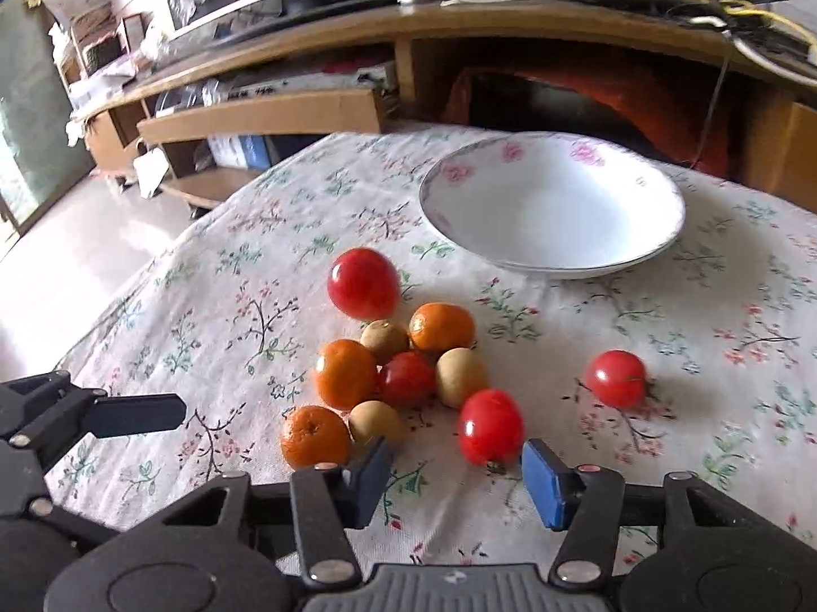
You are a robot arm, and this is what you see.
What's the small red tomato at (490,427)'s width? Roughly is fine. -> 3 cm.
Seen from the camera, which is farther off, the white floral plate or the brown fruit at (383,338)? -> The white floral plate.
